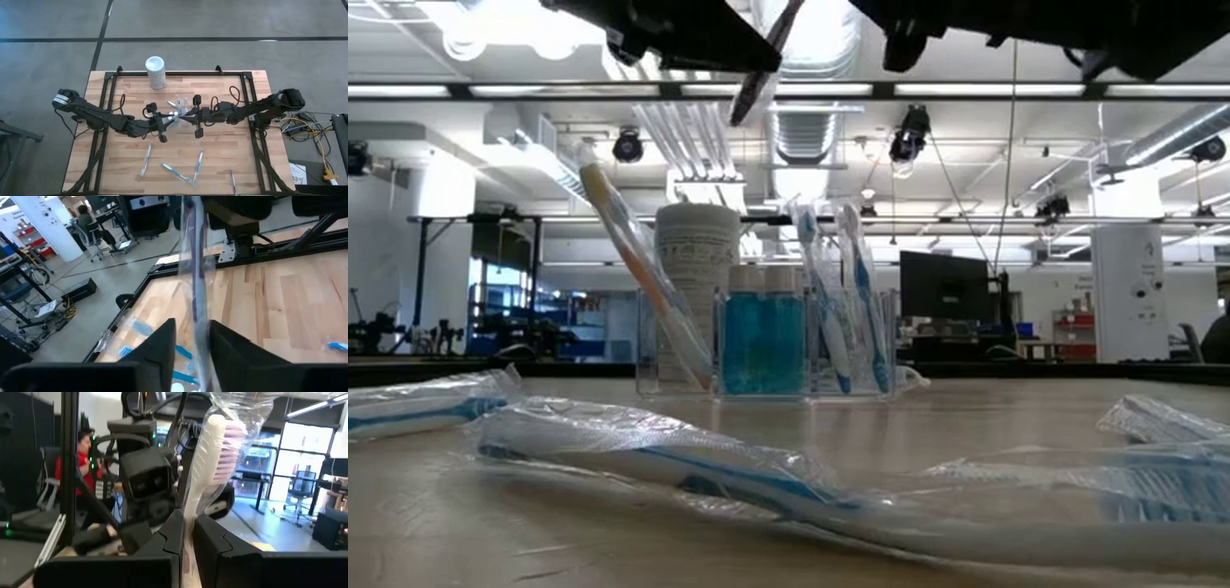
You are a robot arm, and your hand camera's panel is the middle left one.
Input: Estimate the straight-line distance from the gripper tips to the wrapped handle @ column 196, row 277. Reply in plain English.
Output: The wrapped handle @ column 196, row 277 sits 3.4 cm from the gripper's fingertips.
